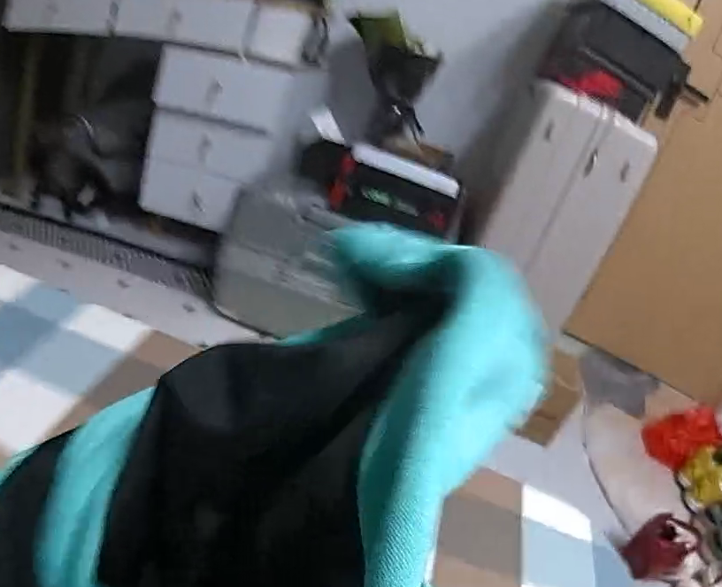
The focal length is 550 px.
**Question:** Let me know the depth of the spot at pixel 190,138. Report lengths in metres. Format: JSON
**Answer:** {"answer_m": 1.27}

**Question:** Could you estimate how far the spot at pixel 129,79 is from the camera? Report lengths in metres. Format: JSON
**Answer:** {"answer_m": 1.59}

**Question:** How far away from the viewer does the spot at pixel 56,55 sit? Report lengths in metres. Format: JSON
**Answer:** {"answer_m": 1.46}

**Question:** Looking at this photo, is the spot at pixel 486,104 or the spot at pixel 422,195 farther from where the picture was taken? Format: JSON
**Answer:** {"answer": "spot at pixel 486,104"}

